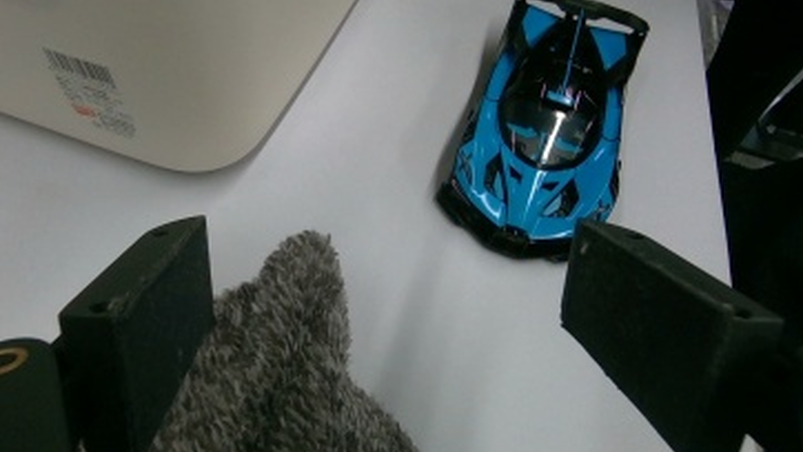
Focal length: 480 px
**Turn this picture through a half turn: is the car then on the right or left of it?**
Left

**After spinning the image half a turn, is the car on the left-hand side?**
Yes

